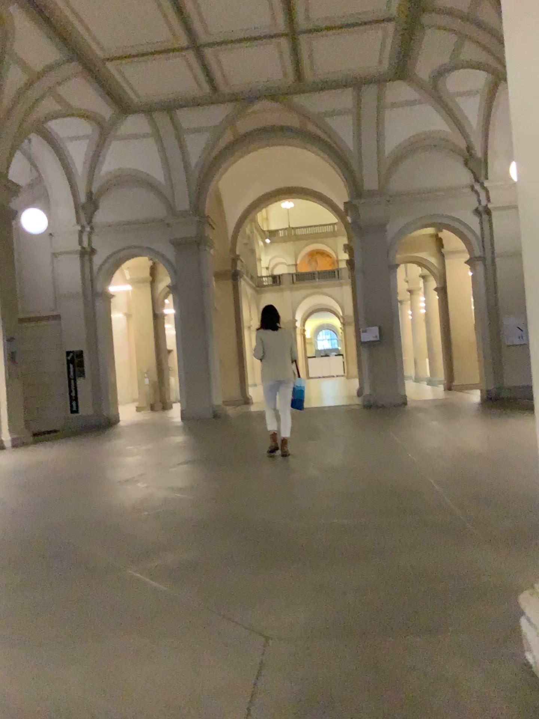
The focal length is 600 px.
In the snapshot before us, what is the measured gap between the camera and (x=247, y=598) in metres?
2.57

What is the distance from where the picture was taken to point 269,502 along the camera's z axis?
14.2 ft

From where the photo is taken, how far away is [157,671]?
6.57ft

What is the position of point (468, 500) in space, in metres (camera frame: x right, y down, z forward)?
(1.33, 0.95, 3.99)

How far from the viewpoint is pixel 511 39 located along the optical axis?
5.87ft

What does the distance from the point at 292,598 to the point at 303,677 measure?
64 cm

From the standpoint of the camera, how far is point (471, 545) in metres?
3.05

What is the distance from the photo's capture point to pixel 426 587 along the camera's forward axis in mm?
2531

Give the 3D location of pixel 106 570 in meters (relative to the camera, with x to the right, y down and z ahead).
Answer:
(-0.85, 1.10, 3.08)

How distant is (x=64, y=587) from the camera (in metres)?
2.88

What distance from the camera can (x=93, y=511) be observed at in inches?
175

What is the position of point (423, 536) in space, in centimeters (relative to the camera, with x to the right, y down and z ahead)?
(84, 98, 326)

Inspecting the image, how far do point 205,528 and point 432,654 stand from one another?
2047 mm

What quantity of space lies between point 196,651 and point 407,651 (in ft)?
2.40

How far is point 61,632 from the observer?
237 cm
